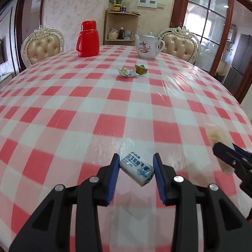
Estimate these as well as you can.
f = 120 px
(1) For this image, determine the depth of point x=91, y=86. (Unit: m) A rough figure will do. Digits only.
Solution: 0.33
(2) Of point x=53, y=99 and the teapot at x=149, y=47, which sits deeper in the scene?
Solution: teapot at x=149, y=47
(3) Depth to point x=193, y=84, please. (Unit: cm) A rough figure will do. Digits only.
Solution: 41
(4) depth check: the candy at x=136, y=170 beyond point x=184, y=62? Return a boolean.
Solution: false
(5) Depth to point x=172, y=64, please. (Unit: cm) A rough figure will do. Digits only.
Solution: 58
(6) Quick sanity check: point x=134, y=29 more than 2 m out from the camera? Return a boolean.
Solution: false
